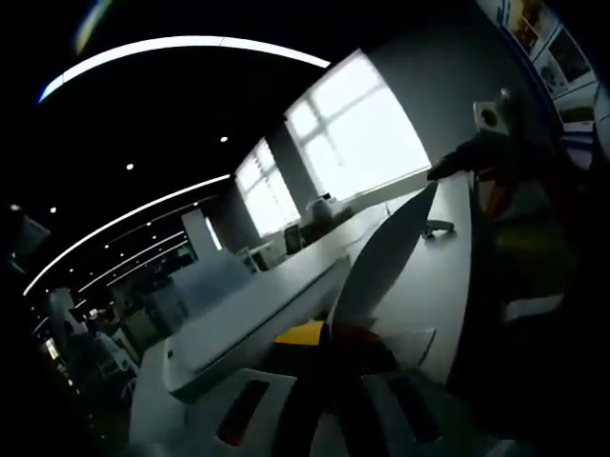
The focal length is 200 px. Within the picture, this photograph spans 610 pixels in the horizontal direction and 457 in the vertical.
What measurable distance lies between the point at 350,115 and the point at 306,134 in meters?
0.80

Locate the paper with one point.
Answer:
(387, 257)

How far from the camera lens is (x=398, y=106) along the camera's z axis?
6.130 ft

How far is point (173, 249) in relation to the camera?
442.7 cm

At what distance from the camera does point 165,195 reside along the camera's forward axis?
314.4 centimetres

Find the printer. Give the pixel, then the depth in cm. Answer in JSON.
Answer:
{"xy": [248, 319], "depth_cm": 27.5}

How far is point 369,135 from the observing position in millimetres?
2256

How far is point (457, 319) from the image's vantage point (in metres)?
0.25

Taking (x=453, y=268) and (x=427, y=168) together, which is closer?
(x=453, y=268)

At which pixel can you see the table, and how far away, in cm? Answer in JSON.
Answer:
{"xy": [447, 276], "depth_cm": 37.9}

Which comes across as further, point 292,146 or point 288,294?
point 292,146

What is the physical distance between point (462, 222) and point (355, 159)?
213.5 cm

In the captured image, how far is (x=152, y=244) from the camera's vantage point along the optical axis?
13.275 feet

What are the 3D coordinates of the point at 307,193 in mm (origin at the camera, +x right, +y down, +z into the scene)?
(-218, -594, 3234)

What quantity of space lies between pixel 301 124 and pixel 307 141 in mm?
299

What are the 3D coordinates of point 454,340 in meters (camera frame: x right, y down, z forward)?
(0.200, 0.165, 0.220)

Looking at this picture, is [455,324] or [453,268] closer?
[455,324]

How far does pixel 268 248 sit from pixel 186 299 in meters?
3.22

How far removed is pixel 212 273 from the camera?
1.693 ft

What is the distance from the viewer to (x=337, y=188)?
2.87 meters
